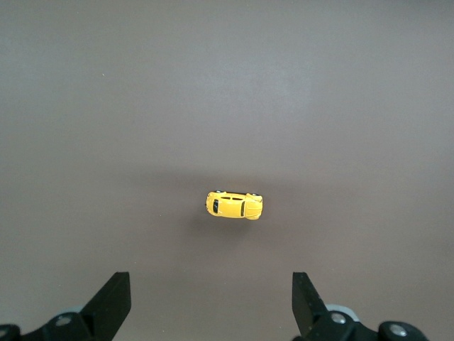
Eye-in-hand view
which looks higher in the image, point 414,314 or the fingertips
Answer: The fingertips.
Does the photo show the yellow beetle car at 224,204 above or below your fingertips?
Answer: Above.
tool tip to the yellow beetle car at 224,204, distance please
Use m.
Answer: 0.334 m.
